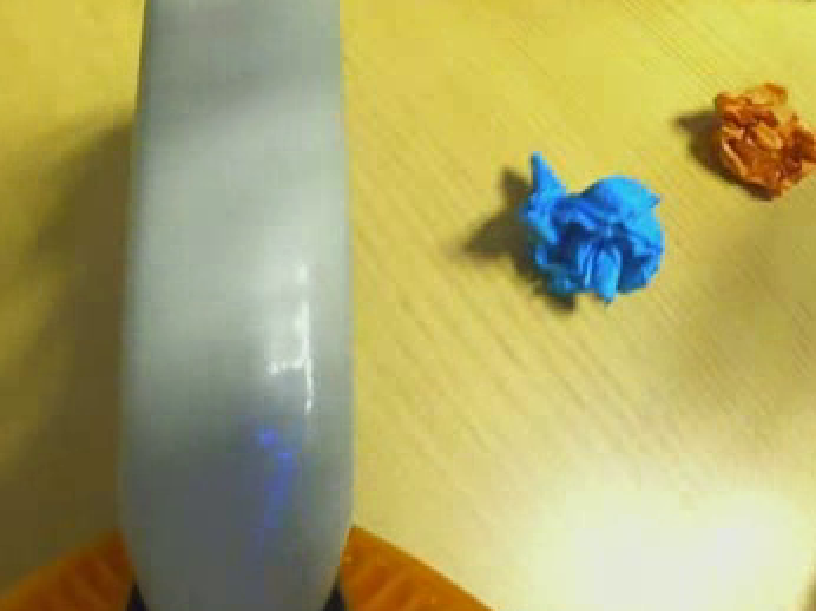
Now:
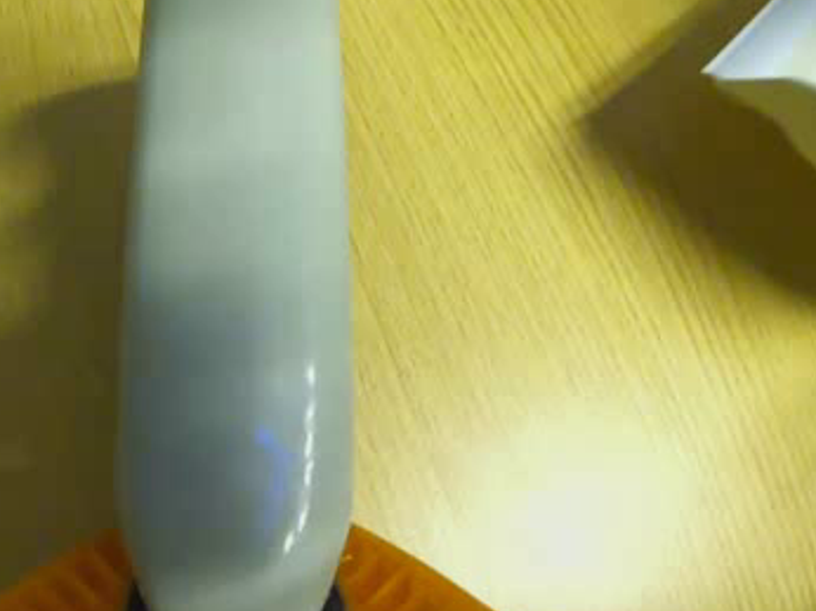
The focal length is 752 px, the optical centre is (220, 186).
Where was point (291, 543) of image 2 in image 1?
moved
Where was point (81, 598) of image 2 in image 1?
on the gripper
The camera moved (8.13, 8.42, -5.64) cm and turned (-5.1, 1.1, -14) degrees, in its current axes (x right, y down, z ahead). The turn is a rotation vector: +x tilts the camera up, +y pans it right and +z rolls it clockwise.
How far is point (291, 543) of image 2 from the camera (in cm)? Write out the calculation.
In image 1: it moved, so can't triangulate
Estimated depth ≈ 9.1 cm
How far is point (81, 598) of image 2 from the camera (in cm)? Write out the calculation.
In image 1: it moves with the camera, so can't triangulate
Estimated depth ≈ 10.1 cm
